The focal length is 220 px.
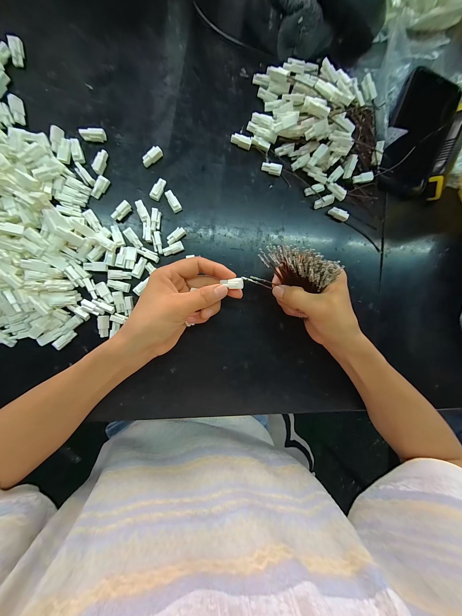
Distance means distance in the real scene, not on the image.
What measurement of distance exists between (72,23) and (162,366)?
1.354ft

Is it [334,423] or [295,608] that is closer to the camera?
[295,608]

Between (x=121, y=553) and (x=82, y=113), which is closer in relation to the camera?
(x=121, y=553)

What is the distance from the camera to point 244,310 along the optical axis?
28.2 centimetres

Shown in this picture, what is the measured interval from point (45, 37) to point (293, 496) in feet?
1.916

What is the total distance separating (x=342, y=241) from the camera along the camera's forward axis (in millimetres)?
295

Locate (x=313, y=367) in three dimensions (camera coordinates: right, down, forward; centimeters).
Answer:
(11.3, 8.2, 29.8)

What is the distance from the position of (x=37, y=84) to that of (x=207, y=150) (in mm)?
196

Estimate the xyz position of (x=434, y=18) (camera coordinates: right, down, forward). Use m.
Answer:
(0.255, -0.364, 0.272)

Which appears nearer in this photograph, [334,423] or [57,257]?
[57,257]

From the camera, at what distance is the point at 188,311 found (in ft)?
0.690

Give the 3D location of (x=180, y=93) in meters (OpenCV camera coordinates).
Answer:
(-0.061, -0.258, 0.261)

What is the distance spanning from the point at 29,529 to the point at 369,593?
11.00 inches

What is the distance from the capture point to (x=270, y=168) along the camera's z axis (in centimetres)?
27.2

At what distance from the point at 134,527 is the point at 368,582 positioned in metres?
0.189

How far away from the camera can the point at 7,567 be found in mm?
158

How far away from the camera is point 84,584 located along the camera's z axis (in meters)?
0.156

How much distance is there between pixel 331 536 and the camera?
197mm

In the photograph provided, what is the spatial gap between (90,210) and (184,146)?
136mm

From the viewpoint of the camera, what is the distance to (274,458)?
0.293 meters

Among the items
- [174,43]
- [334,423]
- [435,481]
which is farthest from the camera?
[334,423]

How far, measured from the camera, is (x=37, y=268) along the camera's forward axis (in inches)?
9.06

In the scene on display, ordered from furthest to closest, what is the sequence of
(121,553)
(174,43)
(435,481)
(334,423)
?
(334,423) → (174,43) → (435,481) → (121,553)
